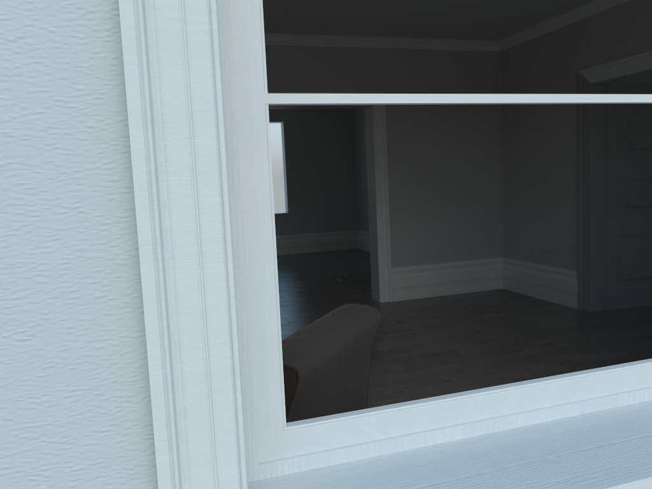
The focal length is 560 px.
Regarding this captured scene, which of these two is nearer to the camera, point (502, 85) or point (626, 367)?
point (626, 367)

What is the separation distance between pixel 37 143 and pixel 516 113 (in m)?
5.95

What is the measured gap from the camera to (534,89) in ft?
18.9

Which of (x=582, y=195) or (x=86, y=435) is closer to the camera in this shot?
(x=86, y=435)

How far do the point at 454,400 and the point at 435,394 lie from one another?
7.81 ft

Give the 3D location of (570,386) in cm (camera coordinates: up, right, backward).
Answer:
(-32, 54, -123)

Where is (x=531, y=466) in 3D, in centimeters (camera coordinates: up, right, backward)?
(-41, 37, -103)

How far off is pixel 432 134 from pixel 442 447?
208 inches

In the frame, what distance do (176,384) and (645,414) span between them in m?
1.01

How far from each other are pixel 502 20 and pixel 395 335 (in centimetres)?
310

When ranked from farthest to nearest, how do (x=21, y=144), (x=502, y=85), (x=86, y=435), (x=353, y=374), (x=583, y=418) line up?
(x=502, y=85) → (x=353, y=374) → (x=583, y=418) → (x=86, y=435) → (x=21, y=144)

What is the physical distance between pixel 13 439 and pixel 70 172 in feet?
1.23

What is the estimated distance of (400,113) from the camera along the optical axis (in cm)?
593

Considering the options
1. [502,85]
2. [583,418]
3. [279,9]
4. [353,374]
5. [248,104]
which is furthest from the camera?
[502,85]

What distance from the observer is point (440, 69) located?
19.8 ft

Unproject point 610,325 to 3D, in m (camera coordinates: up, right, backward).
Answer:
(-0.71, 2.39, -4.73)

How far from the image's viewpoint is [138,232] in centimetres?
77

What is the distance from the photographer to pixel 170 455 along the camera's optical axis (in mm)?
812

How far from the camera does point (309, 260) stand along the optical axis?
9.51m

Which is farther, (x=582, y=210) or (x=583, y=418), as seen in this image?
(x=582, y=210)

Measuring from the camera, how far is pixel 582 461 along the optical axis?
104 cm

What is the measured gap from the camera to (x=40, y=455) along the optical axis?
0.79 meters

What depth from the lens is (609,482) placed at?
0.97 meters
